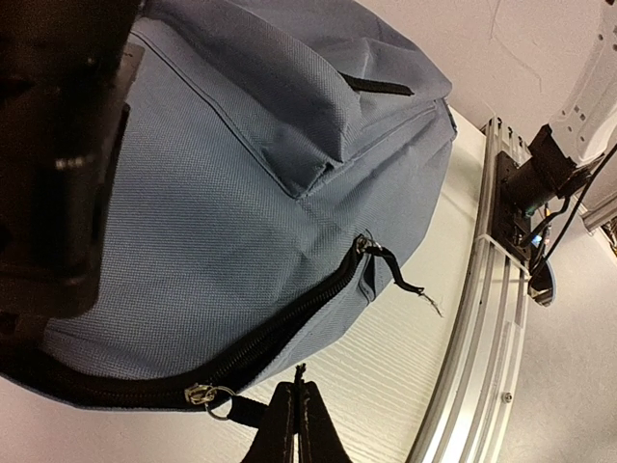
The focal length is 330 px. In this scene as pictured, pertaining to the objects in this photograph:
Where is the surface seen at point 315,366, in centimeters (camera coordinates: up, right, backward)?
(-10.3, 1.1, -22.6)

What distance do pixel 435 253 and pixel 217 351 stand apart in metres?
0.27

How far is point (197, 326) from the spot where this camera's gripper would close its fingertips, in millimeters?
51

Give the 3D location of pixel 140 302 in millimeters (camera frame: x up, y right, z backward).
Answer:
(-30, -63, -116)

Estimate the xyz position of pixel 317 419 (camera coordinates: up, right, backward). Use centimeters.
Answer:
(-4.7, 0.4, -7.0)

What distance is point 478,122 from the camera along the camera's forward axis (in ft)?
1.73

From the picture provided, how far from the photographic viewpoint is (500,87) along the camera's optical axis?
0.47 meters

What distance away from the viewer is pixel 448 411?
0.23 meters

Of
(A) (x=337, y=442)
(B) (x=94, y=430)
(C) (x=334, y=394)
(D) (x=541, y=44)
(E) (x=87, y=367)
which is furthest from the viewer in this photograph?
(D) (x=541, y=44)

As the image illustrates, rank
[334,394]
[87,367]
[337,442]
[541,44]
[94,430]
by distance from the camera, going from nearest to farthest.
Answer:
[337,442] < [87,367] < [94,430] < [334,394] < [541,44]

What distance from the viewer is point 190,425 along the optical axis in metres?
0.18

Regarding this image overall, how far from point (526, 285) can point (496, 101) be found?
338mm

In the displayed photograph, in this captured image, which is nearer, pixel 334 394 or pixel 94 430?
pixel 94 430

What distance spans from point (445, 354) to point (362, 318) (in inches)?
3.71

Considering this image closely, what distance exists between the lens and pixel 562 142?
0.28m

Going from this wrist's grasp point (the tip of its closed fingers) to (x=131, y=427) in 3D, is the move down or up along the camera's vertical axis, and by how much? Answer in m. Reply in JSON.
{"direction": "down", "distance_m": 0.077}

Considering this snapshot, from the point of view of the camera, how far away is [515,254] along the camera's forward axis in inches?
13.92

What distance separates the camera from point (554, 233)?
427mm

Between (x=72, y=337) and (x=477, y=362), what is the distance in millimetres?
313

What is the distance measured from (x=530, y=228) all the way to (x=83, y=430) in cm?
53.8

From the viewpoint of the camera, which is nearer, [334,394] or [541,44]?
[334,394]

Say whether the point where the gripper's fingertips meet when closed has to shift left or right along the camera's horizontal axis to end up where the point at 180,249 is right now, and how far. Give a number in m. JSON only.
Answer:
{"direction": "left", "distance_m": 0.049}

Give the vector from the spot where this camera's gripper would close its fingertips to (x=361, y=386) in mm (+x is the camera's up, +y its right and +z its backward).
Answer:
(-72, 46, -135)

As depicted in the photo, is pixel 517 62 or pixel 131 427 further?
pixel 517 62

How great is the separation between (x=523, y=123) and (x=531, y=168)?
0.21 m

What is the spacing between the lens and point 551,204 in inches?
14.87

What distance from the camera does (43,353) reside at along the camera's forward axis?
0.10 meters
